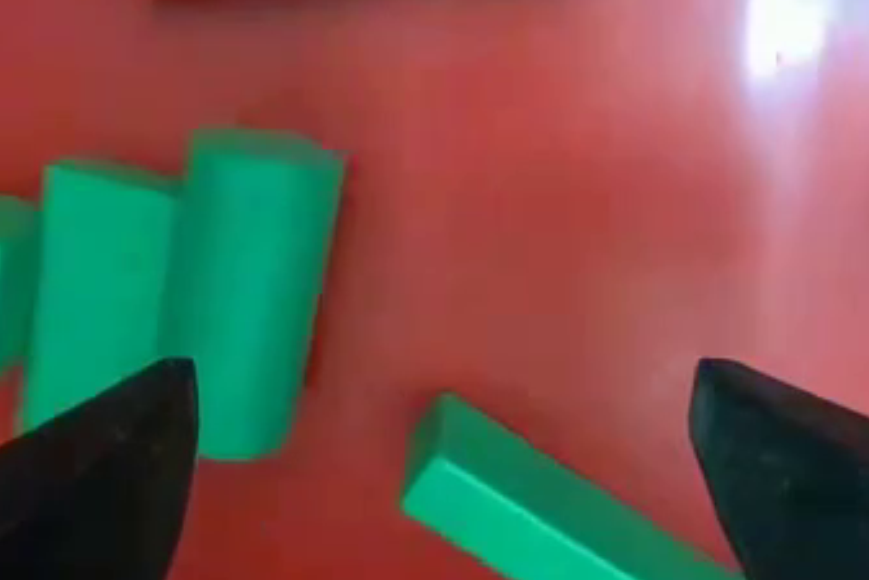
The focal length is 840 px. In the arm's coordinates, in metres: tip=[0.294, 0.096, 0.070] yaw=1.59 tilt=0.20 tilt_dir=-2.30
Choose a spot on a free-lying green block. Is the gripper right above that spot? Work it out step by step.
Free-lying green block: pixel (109, 202)
Where the gripper would land: (468, 276)
Gap right in the picture ≈ -0.063 m
Gap up in the picture ≈ 0.019 m
Picture right, in the arm's axes = (cos(yaw), sin(yaw)) = (cos(1.59), sin(1.59)) = (-0.019, 1.000)
Picture up, in the arm's axes = (-sin(yaw), cos(yaw)) = (-1.000, -0.019)
Move = gap right × picture right + gap up × picture up = -0.063 × (-0.019, 1.000) + 0.019 × (-1.000, -0.019) = (-0.018, -0.063) m
Goal = tip + move = (0.294, 0.096) + (-0.018, -0.063) = (0.276, 0.033) m
Length of the move = √((-0.018)² + (-0.063)²) = 0.066 m
Lined up (within 0.02 m)? 0.066 ≥ 0.02, so no
